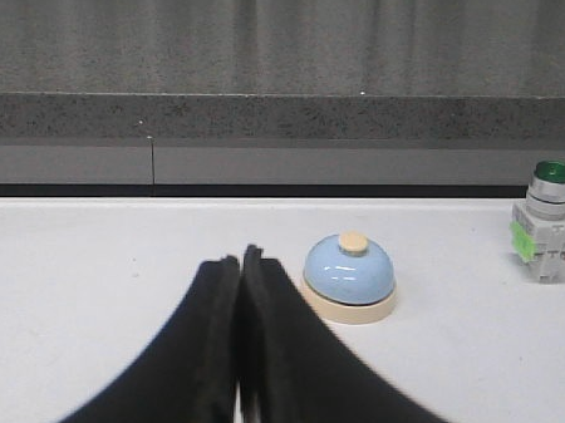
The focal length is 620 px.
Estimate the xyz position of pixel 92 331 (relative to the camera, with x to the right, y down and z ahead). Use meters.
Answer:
(-0.115, 0.073, 0.376)

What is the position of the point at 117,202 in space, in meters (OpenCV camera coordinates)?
(-0.138, -0.007, 0.512)

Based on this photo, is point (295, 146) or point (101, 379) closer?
point (101, 379)

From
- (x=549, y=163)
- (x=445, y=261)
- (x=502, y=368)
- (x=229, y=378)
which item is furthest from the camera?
(x=445, y=261)

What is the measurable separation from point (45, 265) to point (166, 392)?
393mm

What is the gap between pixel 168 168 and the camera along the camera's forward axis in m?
0.521

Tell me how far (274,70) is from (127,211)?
175 mm

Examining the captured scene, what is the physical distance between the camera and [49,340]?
0.367 m

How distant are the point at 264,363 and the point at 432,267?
392mm

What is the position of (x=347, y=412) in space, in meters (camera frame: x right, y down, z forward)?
(0.007, 0.020, 0.067)

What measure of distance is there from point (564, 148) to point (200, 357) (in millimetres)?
502

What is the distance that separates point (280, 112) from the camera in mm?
489

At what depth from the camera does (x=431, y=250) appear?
47.5cm

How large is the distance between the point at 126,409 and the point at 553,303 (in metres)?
0.415

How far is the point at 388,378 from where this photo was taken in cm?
36.3

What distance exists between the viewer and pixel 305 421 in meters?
0.064

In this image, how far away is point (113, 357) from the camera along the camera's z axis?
0.360 m

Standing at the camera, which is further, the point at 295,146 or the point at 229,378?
the point at 295,146

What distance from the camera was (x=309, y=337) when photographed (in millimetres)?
85

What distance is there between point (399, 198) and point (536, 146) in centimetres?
11.4

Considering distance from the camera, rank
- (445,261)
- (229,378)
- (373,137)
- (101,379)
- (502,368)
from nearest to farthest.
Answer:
(229,378)
(101,379)
(502,368)
(445,261)
(373,137)

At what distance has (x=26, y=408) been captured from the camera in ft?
1.062

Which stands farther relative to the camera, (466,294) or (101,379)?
(466,294)
